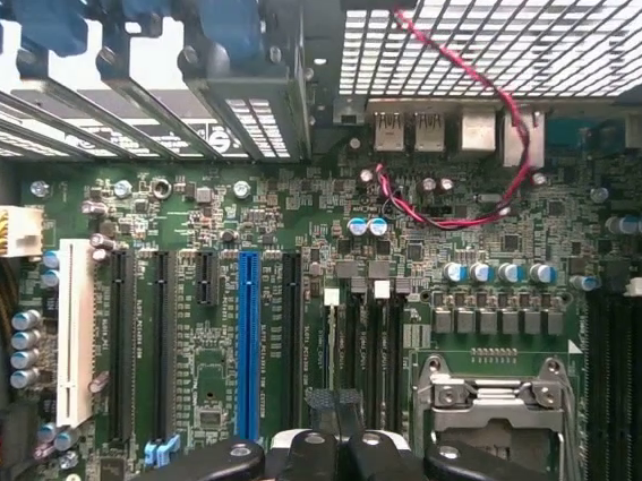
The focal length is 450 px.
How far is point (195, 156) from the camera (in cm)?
21.3
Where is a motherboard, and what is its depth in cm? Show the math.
Pixel: (260, 298)
Edge pixels: (40, 318), (587, 305)
Apparent size = sqrt((587 - 40)^2 + (318 - 305)^2) = 547 px
Physical size ≈ 26.5 cm
Distance = focal length * physical size / apparent size = 450 * 26.5 / 547 = 21.8 cm
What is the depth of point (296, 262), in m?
0.206
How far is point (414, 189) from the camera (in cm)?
21.4
